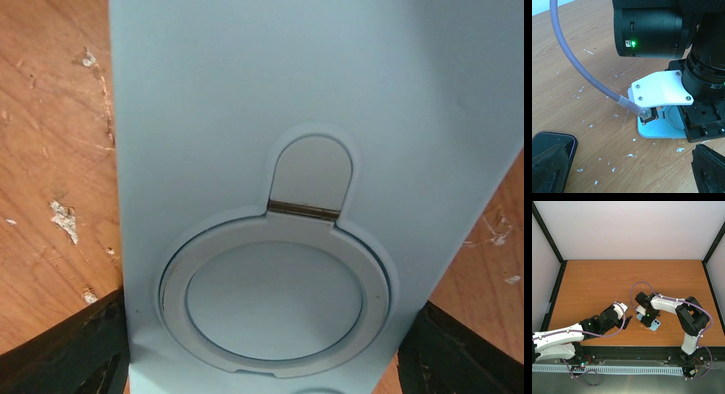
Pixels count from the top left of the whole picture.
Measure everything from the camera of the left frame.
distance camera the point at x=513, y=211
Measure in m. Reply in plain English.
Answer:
Looking through the camera, the point at x=513, y=211 is about 0.078 m away.
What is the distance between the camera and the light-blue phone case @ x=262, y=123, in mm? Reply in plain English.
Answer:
In this image, the depth of the light-blue phone case @ x=262, y=123 is roughly 57 mm.
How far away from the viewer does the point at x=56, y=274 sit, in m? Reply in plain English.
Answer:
The distance from the camera to the point at x=56, y=274 is 0.091 m.
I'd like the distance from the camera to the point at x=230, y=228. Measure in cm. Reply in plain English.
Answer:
The point at x=230, y=228 lies at roughly 6.6 cm from the camera.
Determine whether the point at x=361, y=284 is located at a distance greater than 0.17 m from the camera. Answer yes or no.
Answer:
No
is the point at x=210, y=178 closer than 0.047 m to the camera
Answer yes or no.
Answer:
No
